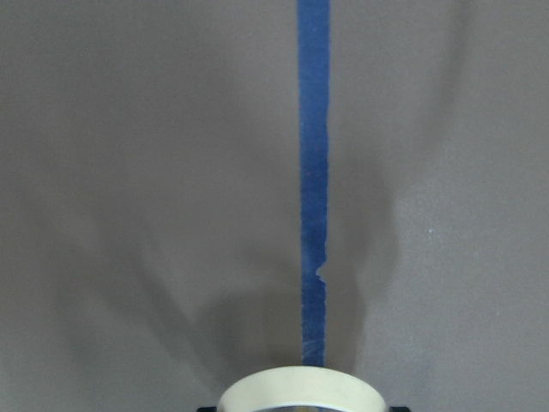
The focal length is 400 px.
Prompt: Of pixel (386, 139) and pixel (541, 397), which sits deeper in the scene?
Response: pixel (541, 397)

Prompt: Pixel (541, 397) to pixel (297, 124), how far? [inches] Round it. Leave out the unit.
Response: 6

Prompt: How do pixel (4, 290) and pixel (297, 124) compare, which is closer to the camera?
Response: pixel (297, 124)

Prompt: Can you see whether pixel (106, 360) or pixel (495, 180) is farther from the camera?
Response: pixel (106, 360)

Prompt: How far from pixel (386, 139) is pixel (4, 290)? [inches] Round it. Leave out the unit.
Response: 6

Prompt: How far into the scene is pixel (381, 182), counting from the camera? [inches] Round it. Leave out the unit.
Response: 5

